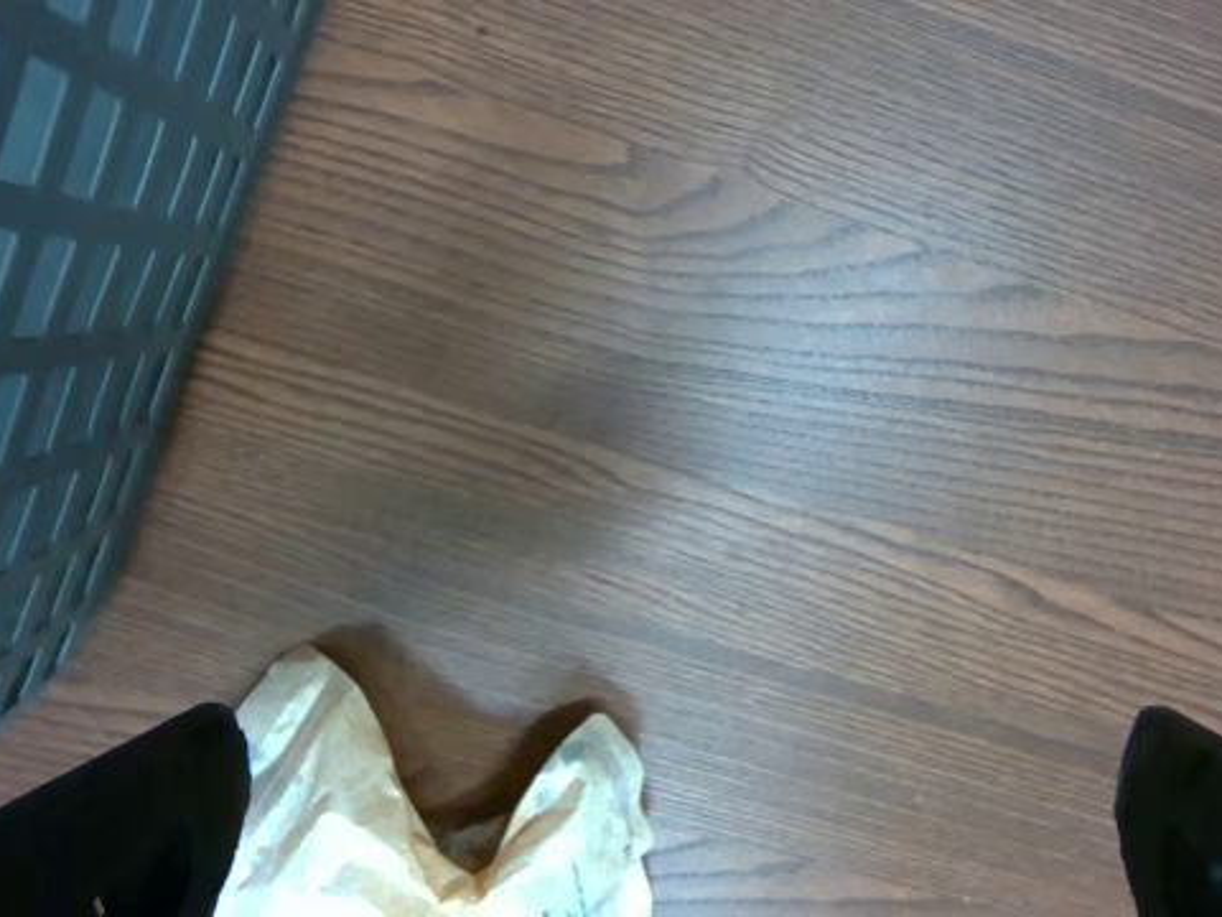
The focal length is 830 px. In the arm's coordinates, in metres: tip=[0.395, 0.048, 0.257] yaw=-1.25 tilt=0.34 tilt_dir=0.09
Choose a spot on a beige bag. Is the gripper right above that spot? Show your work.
Beige bag: at (337, 852)
Going straight down, the gripper lands at: (623, 464)
Error right in the image ≈ -0.110 m
Error up in the image ≈ -0.141 m
Image right, in the arm's axes = (cos(yaw), sin(yaw)) = (cos(-1.25), sin(-1.25)) = (0.315, -0.949)
Image up, in the arm's axes = (-sin(yaw), cos(yaw)) = (0.949, 0.315)
Move = error right × image right + error up × image up = -0.110 × (0.315, -0.949) + (-0.141) × (0.949, 0.315) = (-0.168, 0.060) m
Goal = tip + move = (0.395, 0.048) + (-0.168, 0.060) = (0.227, 0.108) m
Distance to move = √((-0.168)² + 0.060²) = 0.178 m
Lined up (within 0.02 m)? 0.178 ≥ 0.02, so no
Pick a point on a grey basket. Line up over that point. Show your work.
Grey basket: at (64, 118)
Going straight down, the gripper lands at: (623, 464)
Error right in the image ≈ -0.128 m
Error up in the image ≈ 0.098 m
Image right, in the arm's axes = (cos(yaw), sin(yaw)) = (cos(-1.25), sin(-1.25)) = (0.315, -0.949)
Image up, in the arm's axes = (-sin(yaw), cos(yaw)) = (0.949, 0.315)
Move = error right × image right + error up × image up = -0.128 × (0.315, -0.949) + 0.098 × (0.949, 0.315) = (0.053, 0.152) m
Goal = tip + move = (0.395, 0.048) + (0.053, 0.152) = (0.448, 0.200) m
Distance to move = √(0.053² + 0.152²) = 0.161 m
Lined up before the move (within 0.02 m)? 0.161 ≥ 0.02, so no
